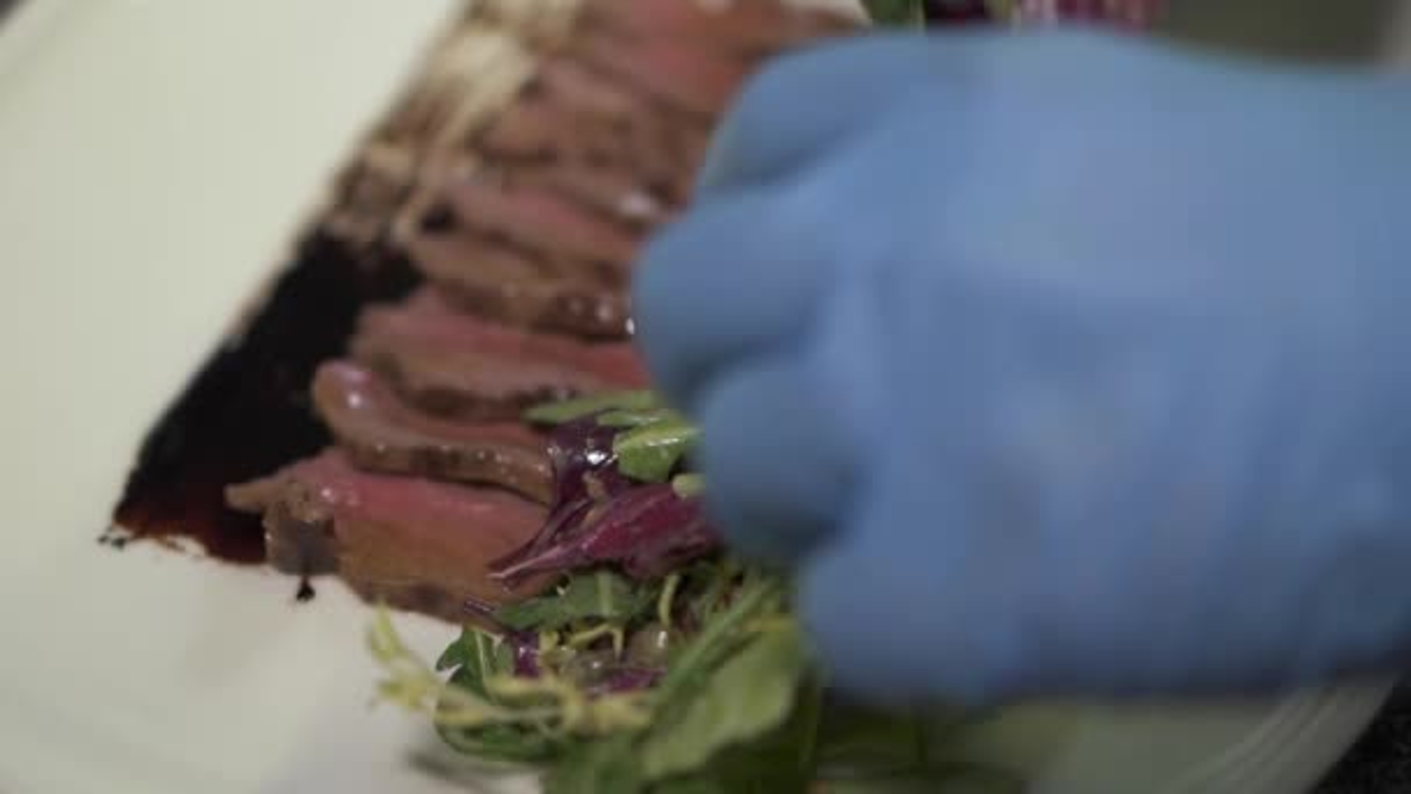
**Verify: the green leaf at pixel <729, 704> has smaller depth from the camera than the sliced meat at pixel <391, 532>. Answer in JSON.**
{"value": true}

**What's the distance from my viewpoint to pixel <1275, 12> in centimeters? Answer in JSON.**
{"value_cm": 35.4}

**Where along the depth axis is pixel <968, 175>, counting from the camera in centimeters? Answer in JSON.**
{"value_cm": 25.3}

